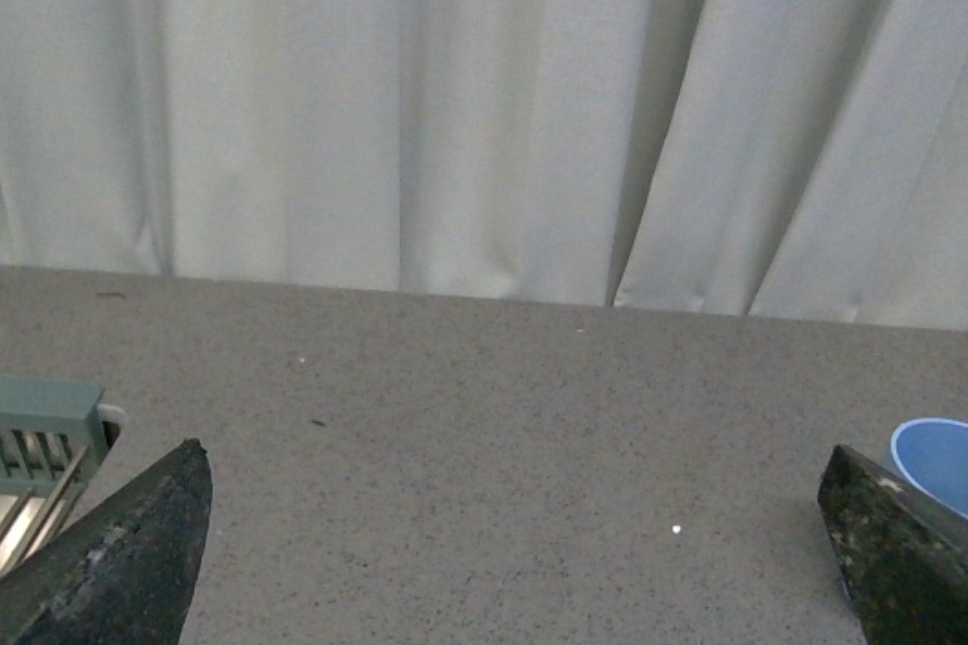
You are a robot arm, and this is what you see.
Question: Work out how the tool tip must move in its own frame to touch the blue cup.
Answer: Right by 11.0 inches, then down by 7.7 inches, then forward by 9.0 inches.

